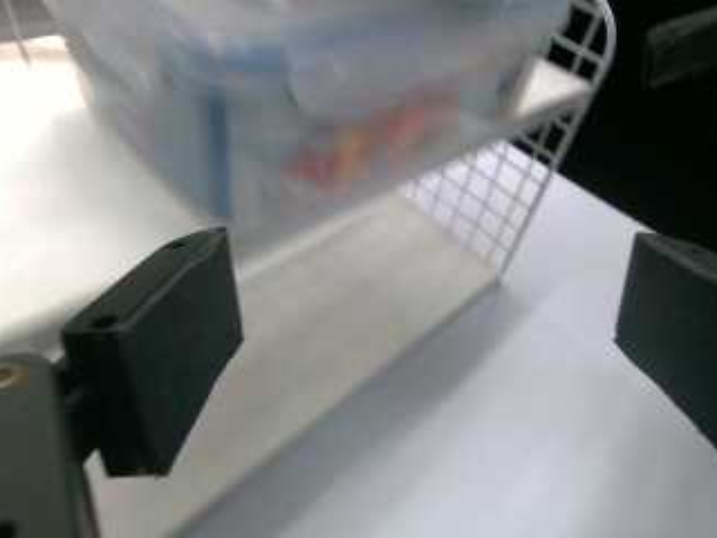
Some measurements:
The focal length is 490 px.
Prompt: What's the range from the camera to point (424, 386)? Reply in plain English.
Response: Its depth is about 37.1 cm.

Prompt: Depth comparison between the box at pixel (314, 101) and point (455, 270): which is farther? Reply in plain English.
Response: Point (455, 270) is more distant.

Prompt: How far off is point (157, 415) from whoever took this picture? Reply in plain English.
Response: Depth: 7.8 cm.

Prompt: Looking at this photo, is point (478, 214) or point (151, 393) farther from where the picture was taken? Reply in plain English.
Response: Point (478, 214) sits farther back.

Prompt: Need to know the nearer one: point (653, 339) or point (496, 290). Reply in plain English.
Response: Point (653, 339) is nearer.

Prompt: The box at pixel (314, 101) and point (424, 386): distance? Reply in plain English.
Response: ~27.0 cm

